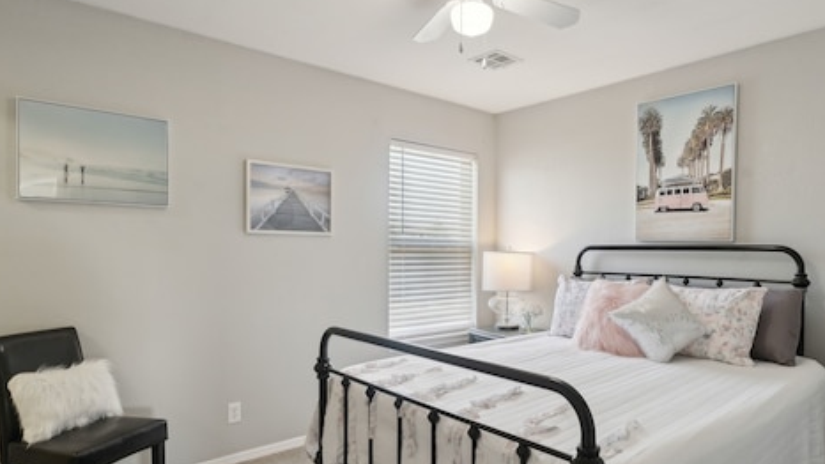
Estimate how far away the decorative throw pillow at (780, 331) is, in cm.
261.5
